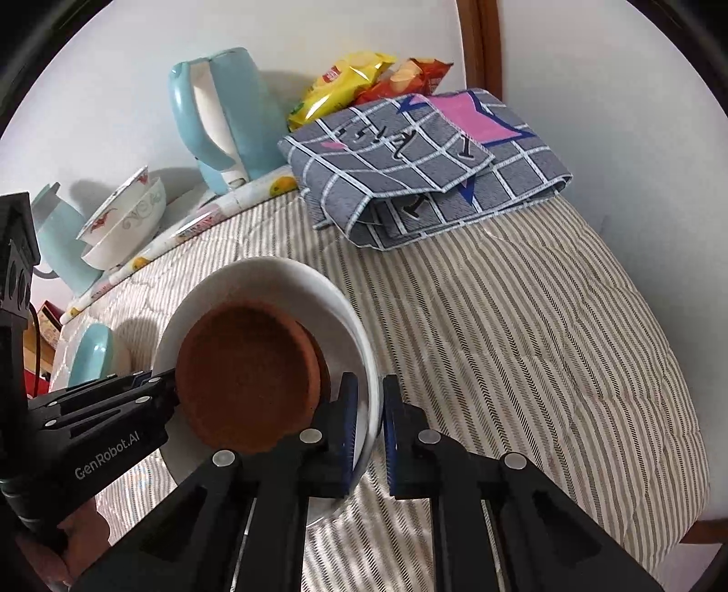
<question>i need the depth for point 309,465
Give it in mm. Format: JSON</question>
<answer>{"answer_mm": 68}</answer>
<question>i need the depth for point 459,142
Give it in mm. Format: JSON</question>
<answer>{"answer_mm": 234}</answer>
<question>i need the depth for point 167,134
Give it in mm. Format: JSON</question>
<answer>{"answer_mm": 323}</answer>
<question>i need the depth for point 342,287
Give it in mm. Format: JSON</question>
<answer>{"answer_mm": 221}</answer>
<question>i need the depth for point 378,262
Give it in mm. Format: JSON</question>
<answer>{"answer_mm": 227}</answer>
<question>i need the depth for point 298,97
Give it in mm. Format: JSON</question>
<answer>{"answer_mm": 327}</answer>
